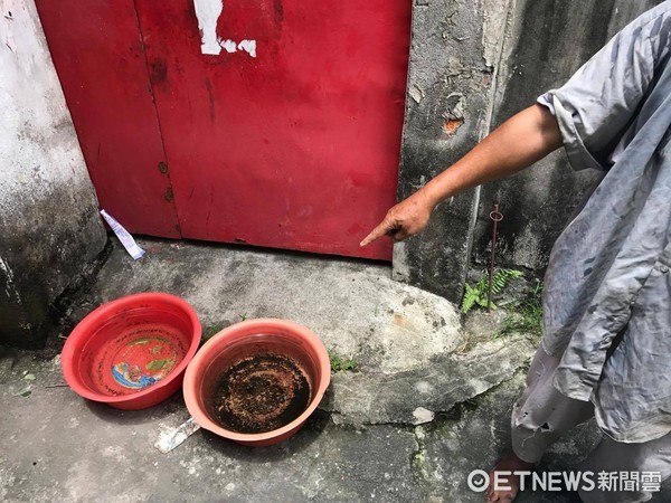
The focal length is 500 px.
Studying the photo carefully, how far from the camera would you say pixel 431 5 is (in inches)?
88.8

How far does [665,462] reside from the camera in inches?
64.0

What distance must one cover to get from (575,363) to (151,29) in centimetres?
262

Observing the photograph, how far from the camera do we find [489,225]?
3018 millimetres

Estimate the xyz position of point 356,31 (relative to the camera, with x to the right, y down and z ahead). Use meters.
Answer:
(0.10, -1.11, 2.51)

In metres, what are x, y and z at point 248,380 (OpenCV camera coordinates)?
(-0.46, 0.69, 2.66)

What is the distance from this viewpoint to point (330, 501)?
2.25 m

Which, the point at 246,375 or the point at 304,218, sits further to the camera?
the point at 304,218

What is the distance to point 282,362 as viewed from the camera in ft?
8.93

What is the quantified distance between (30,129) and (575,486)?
331 cm

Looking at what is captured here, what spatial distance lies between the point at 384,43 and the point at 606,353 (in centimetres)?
178

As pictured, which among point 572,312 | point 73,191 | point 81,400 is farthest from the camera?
point 73,191

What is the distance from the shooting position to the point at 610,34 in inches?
90.9

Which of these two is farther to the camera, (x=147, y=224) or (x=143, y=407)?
(x=147, y=224)

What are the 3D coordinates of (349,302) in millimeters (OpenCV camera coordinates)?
(87, 318, 3113)

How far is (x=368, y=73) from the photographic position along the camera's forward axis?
8.61 feet

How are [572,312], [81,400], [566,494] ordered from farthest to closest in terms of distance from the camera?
[81,400]
[566,494]
[572,312]

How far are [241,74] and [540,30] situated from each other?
61.4 inches

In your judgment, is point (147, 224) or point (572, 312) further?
point (147, 224)

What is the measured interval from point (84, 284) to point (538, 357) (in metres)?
2.78

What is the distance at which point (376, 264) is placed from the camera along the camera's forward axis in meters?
3.36

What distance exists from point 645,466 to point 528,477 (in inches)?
29.2

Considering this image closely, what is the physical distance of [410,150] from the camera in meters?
2.67
